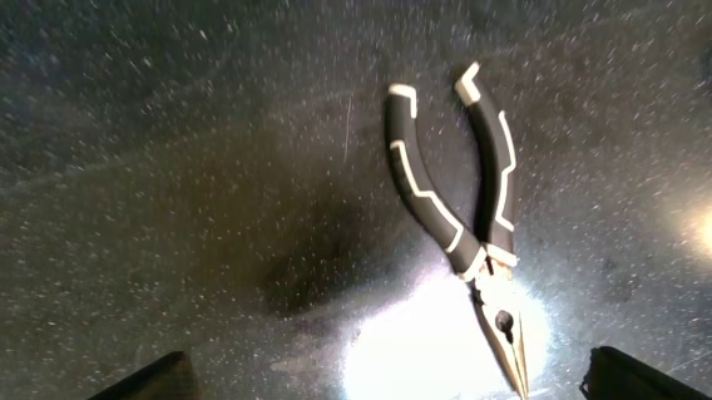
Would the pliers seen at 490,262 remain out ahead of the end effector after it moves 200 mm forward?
No
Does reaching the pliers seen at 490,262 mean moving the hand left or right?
right
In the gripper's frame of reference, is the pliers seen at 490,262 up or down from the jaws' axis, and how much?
Down by 27 mm
